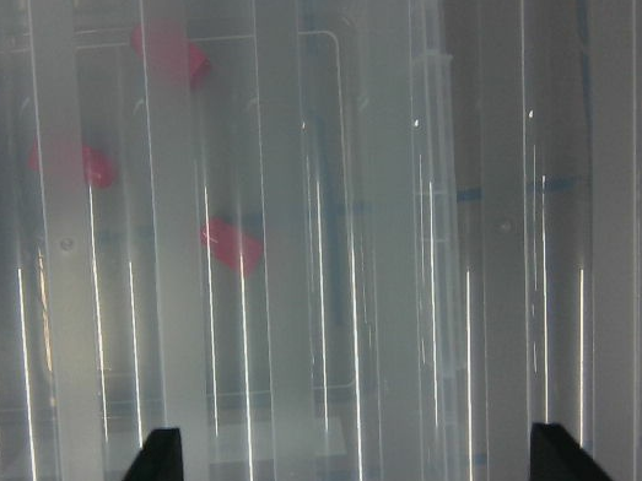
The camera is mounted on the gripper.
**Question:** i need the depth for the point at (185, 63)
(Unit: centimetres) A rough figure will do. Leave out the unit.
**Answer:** 30

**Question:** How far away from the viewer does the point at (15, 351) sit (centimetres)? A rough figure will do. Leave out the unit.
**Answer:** 31

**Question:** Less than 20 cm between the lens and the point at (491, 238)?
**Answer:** no

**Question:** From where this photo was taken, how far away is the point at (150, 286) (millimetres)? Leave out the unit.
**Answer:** 311

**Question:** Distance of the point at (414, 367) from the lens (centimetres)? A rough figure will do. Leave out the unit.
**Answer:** 32

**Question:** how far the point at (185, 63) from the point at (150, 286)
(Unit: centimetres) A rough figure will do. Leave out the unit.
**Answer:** 12

